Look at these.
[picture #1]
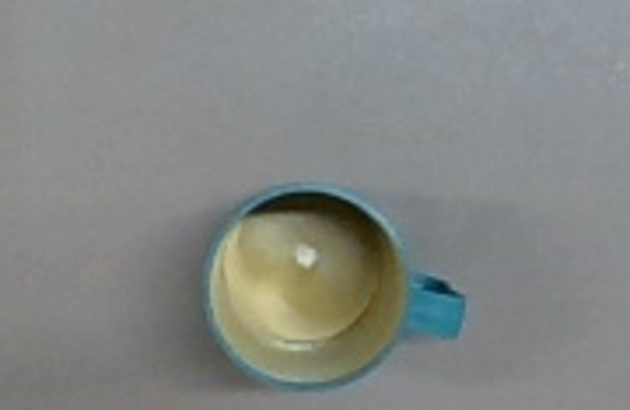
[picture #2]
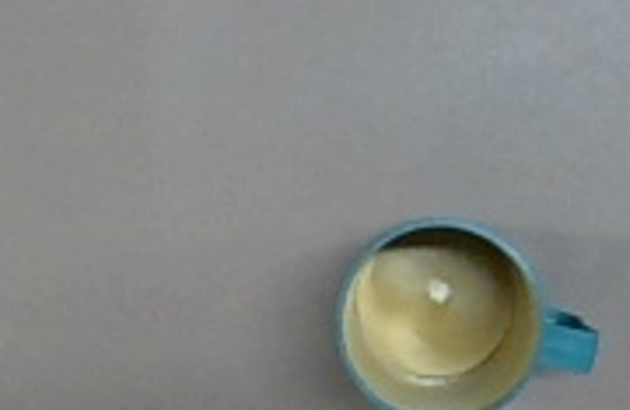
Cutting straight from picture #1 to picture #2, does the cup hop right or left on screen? Right
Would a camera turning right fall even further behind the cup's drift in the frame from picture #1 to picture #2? No
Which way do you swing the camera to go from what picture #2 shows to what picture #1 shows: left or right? Right
